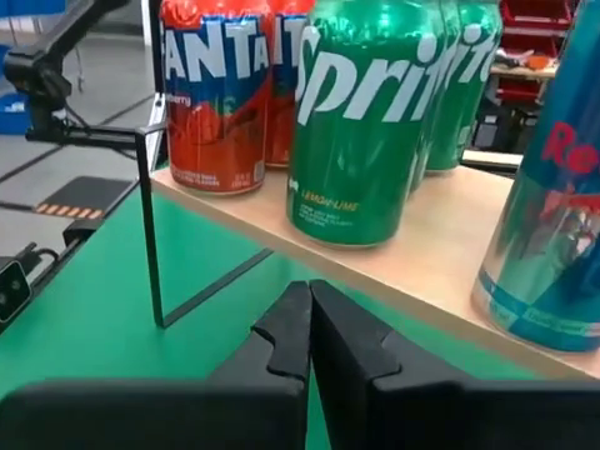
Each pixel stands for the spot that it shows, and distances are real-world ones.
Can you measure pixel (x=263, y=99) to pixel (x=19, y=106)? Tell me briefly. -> About 367.6 centimetres, straight-line.
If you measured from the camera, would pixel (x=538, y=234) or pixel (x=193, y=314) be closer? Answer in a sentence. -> It looks like pixel (x=538, y=234) is nearer.
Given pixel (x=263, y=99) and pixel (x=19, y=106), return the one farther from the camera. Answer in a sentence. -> Pixel (x=19, y=106) is the more distant one.
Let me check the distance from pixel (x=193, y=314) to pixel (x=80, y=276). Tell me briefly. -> Best guess: 13.2 centimetres.
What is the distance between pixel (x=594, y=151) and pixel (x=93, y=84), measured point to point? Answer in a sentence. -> I'd say 505.8 centimetres.
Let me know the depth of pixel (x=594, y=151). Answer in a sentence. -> The camera is 13.7 centimetres from pixel (x=594, y=151).
